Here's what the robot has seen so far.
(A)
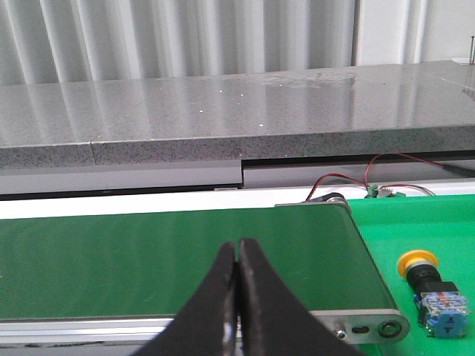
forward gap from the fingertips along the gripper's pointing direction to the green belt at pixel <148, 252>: 0.187 metres
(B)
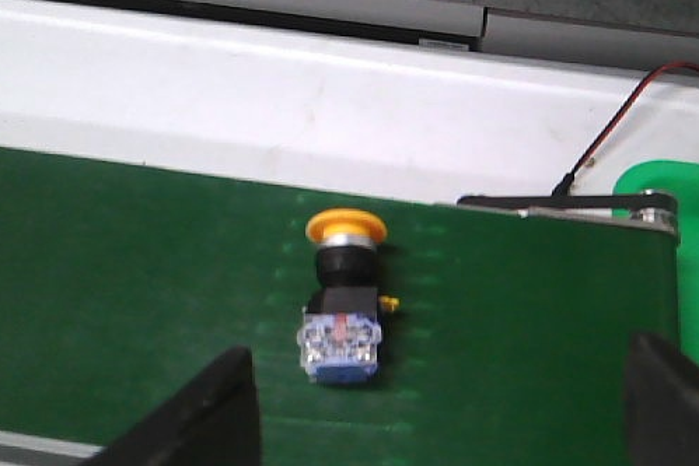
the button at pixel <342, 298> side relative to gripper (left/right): left
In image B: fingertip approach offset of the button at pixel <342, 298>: 0.173 metres
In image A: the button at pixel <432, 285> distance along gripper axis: 0.172 metres
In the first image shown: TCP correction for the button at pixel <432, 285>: right 0.170 metres, down 0.139 metres
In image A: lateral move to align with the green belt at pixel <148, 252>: left 0.083 metres
